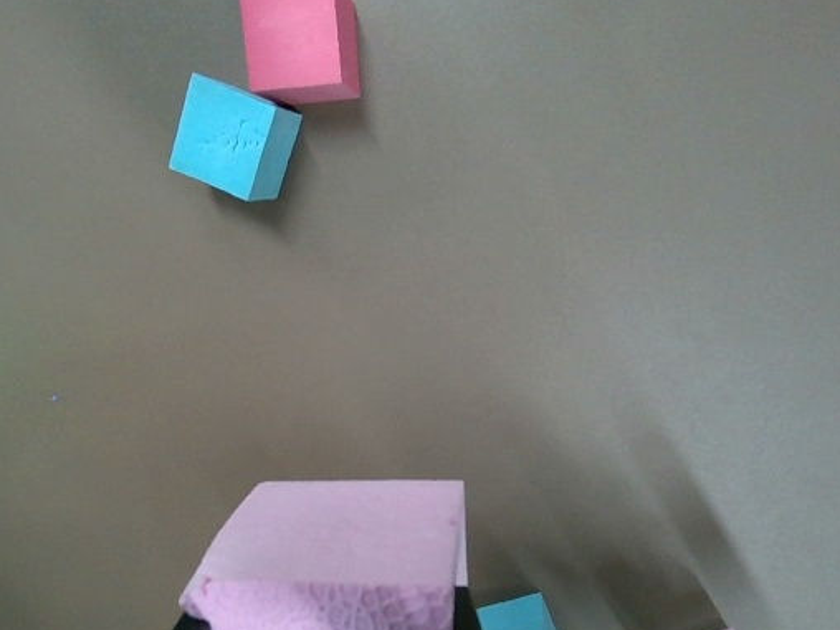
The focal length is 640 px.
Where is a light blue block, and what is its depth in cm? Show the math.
Pixel: (235, 139)
Opposite edges: (179, 123), (289, 160)
Size in pixels = √((289 − 179)² + (160 − 123)²) = 116 px
Real size ≈ 7.7 cm
Distance from the camera = focal length × real size / size in pixels = 640 × 7.7 / 116 = 42.5 cm
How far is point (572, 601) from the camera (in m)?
0.53
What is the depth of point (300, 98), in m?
0.43
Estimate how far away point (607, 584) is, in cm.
52.2
